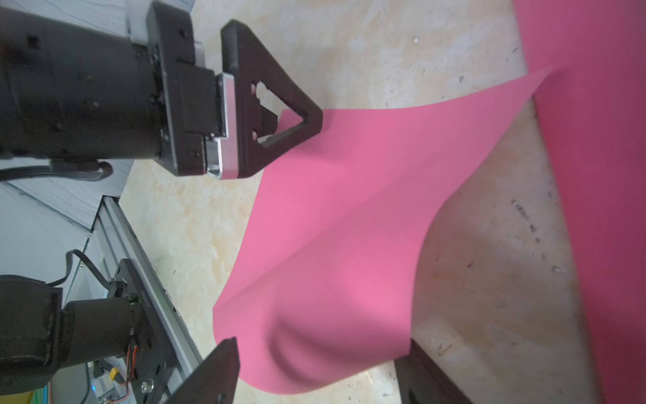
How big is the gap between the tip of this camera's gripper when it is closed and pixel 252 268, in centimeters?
12.0

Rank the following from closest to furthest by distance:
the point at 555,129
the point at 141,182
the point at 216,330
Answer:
the point at 555,129
the point at 216,330
the point at 141,182

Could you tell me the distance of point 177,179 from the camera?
304mm

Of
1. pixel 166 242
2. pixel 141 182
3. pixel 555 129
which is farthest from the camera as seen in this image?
pixel 141 182

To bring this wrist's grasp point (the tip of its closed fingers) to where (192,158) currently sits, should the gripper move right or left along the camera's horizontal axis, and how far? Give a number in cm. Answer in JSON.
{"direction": "left", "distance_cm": 6.2}

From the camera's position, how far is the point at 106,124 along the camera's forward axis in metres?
0.101

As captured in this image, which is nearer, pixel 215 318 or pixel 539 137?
pixel 539 137

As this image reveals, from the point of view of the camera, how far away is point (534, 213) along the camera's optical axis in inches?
4.15

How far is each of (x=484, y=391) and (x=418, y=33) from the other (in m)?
0.196

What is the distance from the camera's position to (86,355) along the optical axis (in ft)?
0.765

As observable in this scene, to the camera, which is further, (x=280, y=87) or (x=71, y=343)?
(x=71, y=343)

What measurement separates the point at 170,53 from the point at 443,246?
158 mm

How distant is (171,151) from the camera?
107 millimetres

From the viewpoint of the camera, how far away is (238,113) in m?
0.114

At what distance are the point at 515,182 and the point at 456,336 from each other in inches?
3.02

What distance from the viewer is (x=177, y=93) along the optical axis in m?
0.102

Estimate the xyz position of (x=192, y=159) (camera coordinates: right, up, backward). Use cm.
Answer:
(-6.1, 2.5, -11.0)

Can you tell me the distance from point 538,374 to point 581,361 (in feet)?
0.053

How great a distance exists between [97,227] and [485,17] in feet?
2.038

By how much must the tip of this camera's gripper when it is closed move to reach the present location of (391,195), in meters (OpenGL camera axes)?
(0.045, 0.061, -0.047)

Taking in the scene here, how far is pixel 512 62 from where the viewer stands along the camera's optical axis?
12.0 centimetres

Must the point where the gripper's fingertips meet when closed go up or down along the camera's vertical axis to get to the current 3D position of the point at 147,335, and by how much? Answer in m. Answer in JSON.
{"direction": "down", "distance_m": 0.075}

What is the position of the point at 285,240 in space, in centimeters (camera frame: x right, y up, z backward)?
(-2.6, -2.1, -18.4)

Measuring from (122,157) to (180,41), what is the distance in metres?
0.061

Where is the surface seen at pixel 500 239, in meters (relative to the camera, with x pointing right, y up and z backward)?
(0.089, -0.012, -0.111)

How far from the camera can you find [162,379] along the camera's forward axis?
22.5 cm

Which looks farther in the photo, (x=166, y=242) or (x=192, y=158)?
(x=166, y=242)
